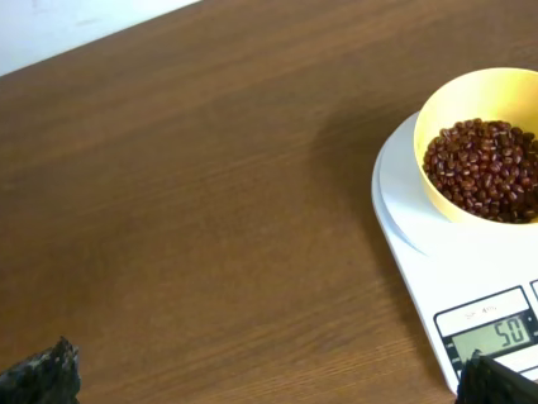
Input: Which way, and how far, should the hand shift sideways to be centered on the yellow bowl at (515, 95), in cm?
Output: To line the gripper up with the yellow bowl at (515, 95), it needs to move 17.5cm to the right.
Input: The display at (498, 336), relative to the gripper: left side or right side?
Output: Horizontally, the display at (498, 336) is offset from the gripper to the right.
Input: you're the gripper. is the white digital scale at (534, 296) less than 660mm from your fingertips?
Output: yes
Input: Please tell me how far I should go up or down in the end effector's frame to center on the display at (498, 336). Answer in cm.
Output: The up/down offset of the display at (498, 336) from the tool axis, in the tool frame, is 12.4cm down.
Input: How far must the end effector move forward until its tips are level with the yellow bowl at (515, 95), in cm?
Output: For the fingertips to be even with the yellow bowl at (515, 95), the arm must advance 23.9cm.
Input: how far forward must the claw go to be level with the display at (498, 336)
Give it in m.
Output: The along-axis distance from the fingertips to the display at (498, 336) works out to 0.157m.
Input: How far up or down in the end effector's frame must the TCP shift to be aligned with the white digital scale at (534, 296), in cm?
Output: The up/down offset of the white digital scale at (534, 296) from the tool axis, in the tool frame, is 10.1cm down.
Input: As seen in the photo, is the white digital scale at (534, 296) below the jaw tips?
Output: No.
